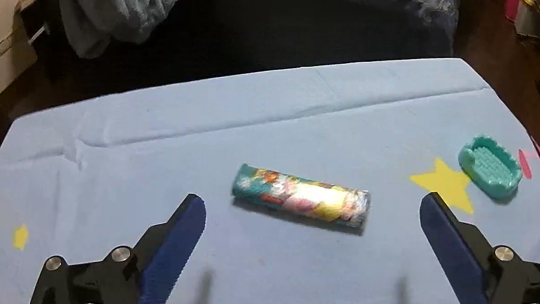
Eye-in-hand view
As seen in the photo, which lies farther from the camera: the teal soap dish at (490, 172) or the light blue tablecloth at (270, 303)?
The teal soap dish

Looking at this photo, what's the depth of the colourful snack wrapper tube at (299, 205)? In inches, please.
6 in

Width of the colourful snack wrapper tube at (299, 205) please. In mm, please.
21 mm

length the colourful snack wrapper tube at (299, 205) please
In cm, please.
8 cm

